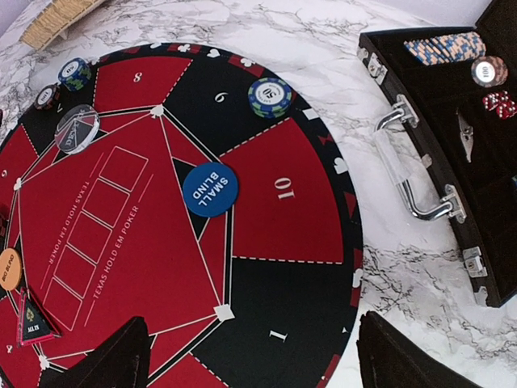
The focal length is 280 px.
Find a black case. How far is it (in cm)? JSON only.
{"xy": [439, 89], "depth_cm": 23.7}
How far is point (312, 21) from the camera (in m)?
0.303
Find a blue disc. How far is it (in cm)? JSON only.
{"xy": [211, 186], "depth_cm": 23.4}
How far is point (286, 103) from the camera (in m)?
0.244
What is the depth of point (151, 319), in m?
0.204
